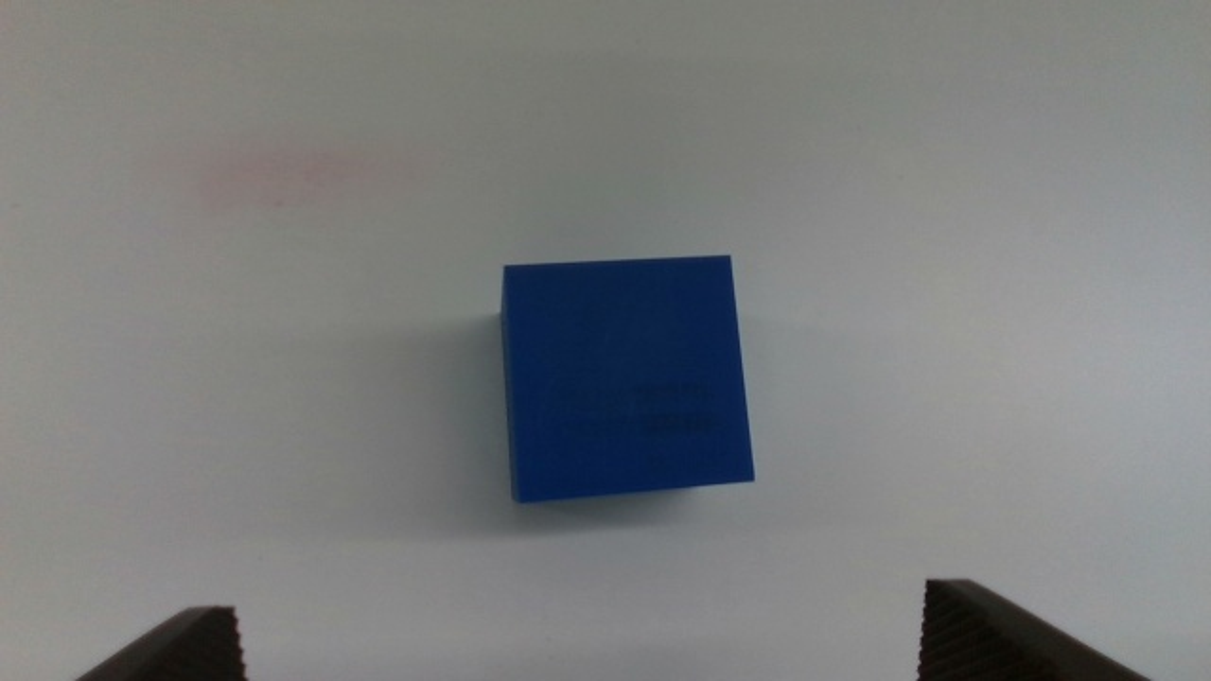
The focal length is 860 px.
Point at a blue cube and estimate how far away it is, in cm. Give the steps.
Position in the image: (625, 375)
Edges: (508, 385), (740, 362)
Size in the image = √((740 − 508)² + (385 − 362)²) = 233 px
Real size ≈ 5.1 cm
Distance = focal length × real size ÷ size in the image = 860 × 5.1 ÷ 233 = 18.8 cm
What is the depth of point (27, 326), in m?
0.218
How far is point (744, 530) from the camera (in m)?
0.231
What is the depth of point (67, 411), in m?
0.216
